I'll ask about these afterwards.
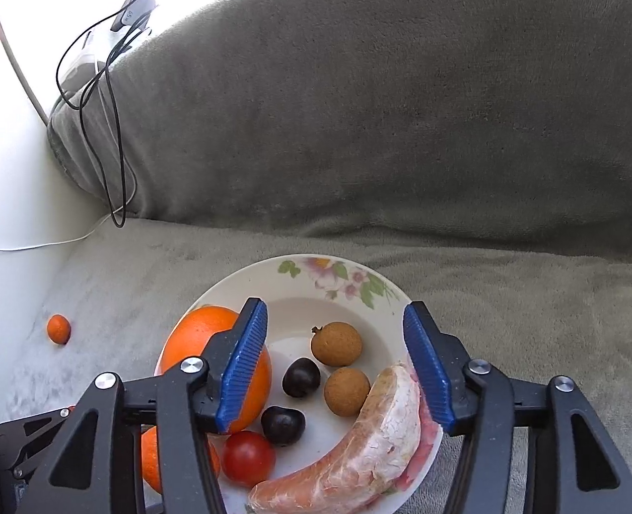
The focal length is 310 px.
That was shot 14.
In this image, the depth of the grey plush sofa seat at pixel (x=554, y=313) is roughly 14.6 cm.
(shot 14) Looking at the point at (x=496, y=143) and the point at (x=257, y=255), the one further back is the point at (x=257, y=255).
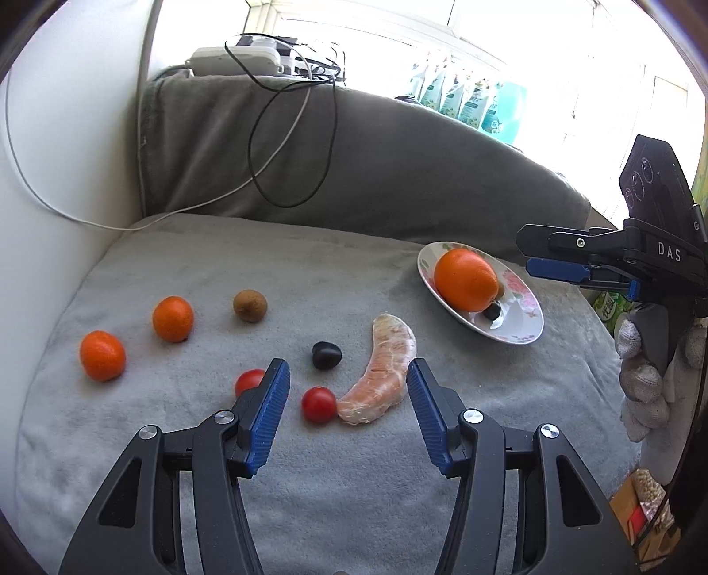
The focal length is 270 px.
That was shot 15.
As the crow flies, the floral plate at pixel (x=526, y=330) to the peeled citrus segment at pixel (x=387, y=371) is 19.4 cm.
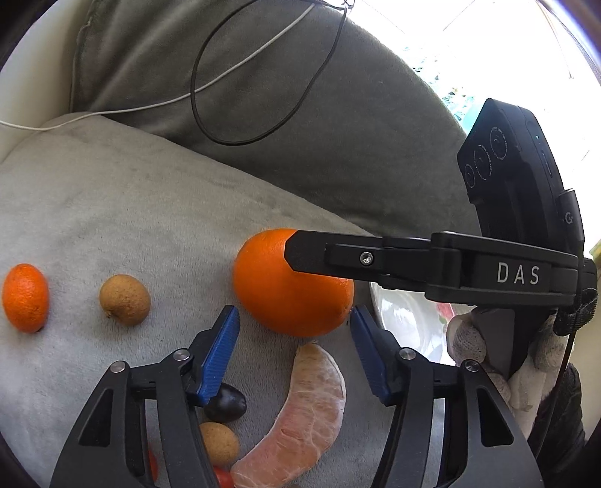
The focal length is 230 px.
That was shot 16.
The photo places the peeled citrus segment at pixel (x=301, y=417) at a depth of 11.0 cm.
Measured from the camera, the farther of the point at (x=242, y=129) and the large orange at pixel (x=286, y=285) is the point at (x=242, y=129).
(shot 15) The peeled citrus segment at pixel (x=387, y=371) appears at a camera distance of 19.5 cm.
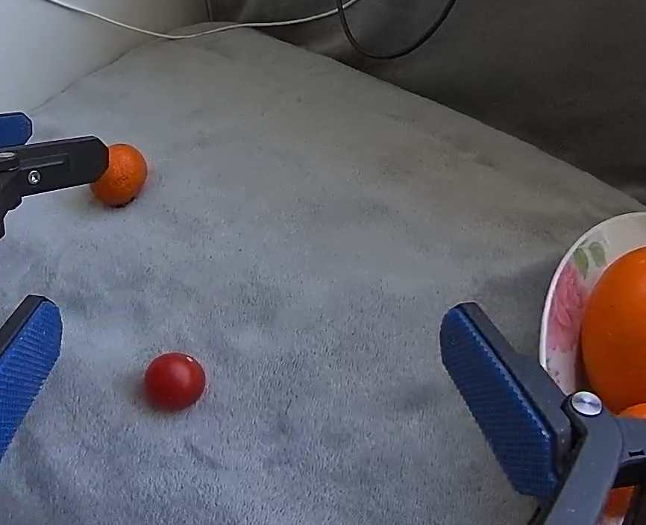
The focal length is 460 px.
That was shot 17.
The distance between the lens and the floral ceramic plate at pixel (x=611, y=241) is 20.4 cm.
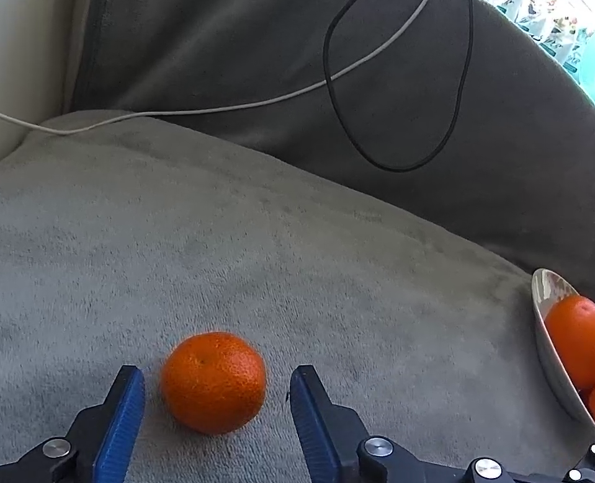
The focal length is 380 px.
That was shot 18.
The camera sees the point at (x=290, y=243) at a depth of 21.9 cm.
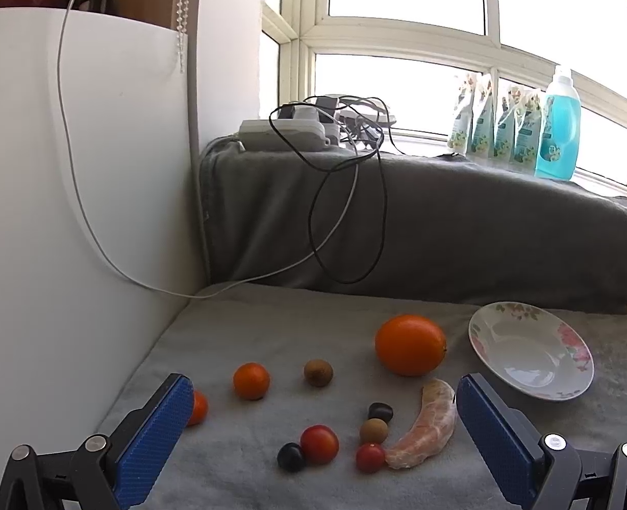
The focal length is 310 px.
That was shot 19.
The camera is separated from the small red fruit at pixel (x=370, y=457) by 21.0 cm.
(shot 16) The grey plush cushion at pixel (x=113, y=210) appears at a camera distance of 12.4 cm.
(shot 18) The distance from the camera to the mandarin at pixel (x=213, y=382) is 11.3 cm.
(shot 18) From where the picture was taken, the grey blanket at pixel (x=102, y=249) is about 15.9 cm away.
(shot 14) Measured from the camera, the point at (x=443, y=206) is 20.4 cm away.
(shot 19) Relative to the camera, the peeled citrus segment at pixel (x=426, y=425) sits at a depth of 23.4 cm.
